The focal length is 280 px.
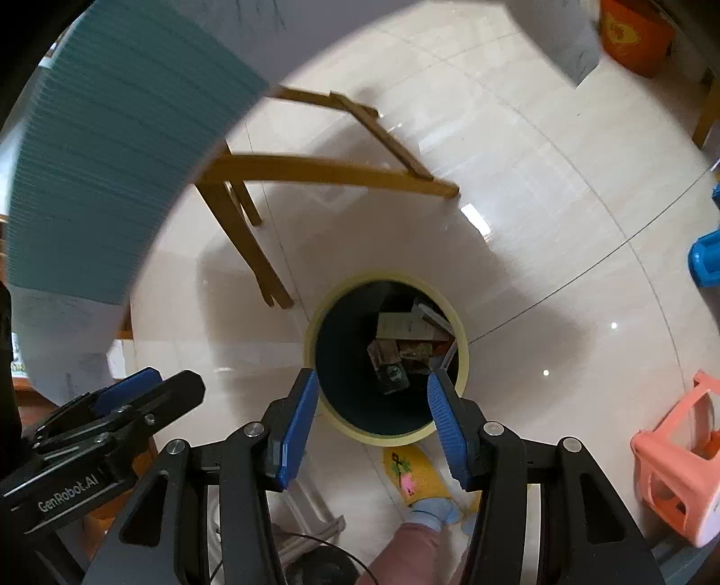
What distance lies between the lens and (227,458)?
0.204 ft

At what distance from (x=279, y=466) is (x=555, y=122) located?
2.868 ft

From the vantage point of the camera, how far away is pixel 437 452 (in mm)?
563

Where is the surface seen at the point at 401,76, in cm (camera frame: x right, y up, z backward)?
(11.0, 78.3, -70.3)

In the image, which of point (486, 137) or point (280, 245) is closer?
point (486, 137)

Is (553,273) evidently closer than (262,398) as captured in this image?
Yes

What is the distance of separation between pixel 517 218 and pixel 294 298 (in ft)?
2.041

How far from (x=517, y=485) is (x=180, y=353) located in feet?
4.407

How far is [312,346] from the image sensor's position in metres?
0.439

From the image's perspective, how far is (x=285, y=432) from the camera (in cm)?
7.8

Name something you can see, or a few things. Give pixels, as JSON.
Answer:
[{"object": "pink stool", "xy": [675, 459]}]

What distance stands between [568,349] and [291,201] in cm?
86.5

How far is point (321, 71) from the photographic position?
2.846 feet

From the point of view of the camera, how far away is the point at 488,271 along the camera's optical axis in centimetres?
56.8

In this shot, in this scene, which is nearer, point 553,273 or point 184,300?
point 553,273

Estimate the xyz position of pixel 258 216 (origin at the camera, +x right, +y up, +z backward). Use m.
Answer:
(-0.357, 0.286, -0.813)

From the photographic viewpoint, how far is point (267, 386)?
81.1 cm

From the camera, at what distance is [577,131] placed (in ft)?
1.553
